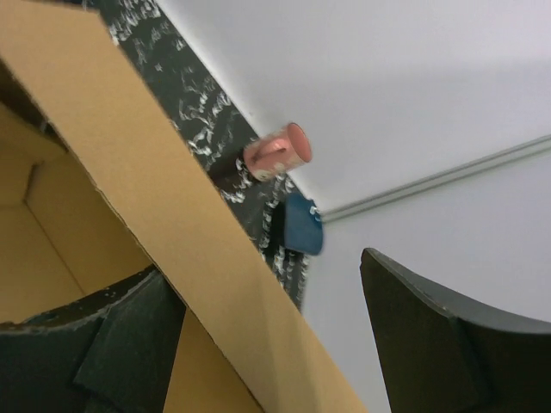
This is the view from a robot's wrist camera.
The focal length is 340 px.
what is distance of pixel x=408, y=151 to the camera
Options: 163 cm | 78 cm
-> 78 cm
What is the Euclidean distance between pixel x=47, y=80 and the cardboard wall at pixel x=154, y=198?
Options: 3 cm | 5 cm | 2 cm
-> 5 cm
Estimate depth: the cardboard wall at pixel x=154, y=198.
Options: 7 cm | 13 cm
-> 13 cm
How far into the scene is pixel x=478, y=134, counting from the camera?
Options: 73 cm | 106 cm
-> 73 cm
